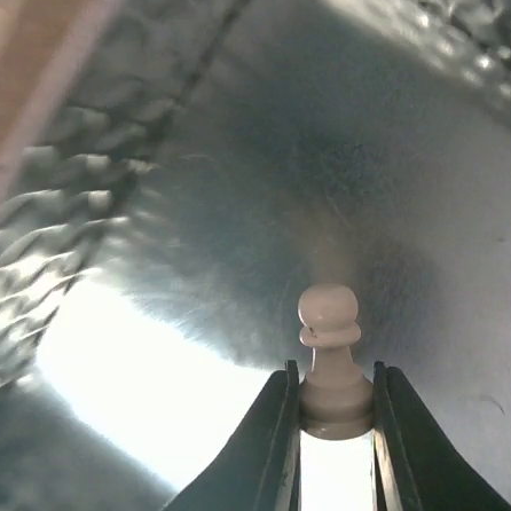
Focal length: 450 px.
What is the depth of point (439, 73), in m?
0.111
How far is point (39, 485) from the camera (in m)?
0.125
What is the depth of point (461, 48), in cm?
10.8
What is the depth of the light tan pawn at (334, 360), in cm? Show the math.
Actual span ≈ 3.0 cm
Endpoints: (333, 284), (337, 438)
Span in the image = sqrt((337 - 333)^2 + (438 - 284)^2) = 154 px
Distance from the camera = focal length * actual span / span in the image = 450 * 3.0 / 154 = 8.8 cm
